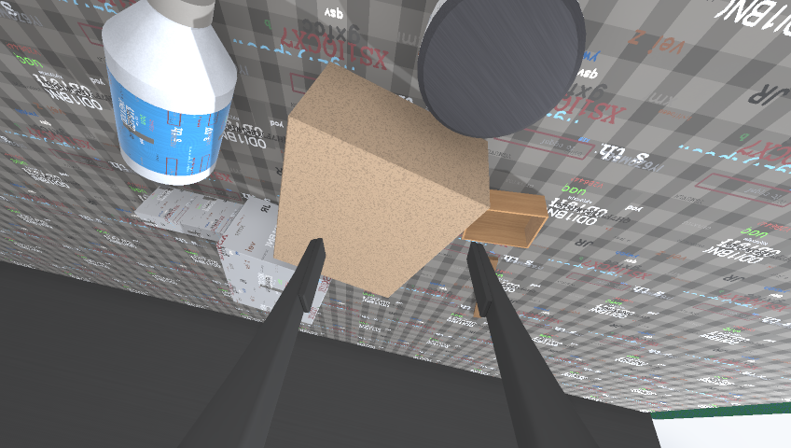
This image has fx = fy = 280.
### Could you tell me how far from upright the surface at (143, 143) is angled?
90 degrees

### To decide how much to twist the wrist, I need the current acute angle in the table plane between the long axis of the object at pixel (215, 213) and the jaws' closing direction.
8 degrees

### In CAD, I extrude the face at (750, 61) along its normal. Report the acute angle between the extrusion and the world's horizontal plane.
90 degrees

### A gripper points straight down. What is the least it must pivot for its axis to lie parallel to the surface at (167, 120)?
66 degrees

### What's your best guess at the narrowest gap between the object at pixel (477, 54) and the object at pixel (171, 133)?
0.115 meters

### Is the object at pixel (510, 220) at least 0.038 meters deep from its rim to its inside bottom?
No

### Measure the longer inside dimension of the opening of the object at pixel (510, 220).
0.061 meters

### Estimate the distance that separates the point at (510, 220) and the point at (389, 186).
0.162 meters

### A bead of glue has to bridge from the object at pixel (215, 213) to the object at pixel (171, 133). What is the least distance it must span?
0.087 meters

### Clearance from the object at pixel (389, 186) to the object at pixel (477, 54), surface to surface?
0.012 meters

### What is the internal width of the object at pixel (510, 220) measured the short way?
0.046 meters

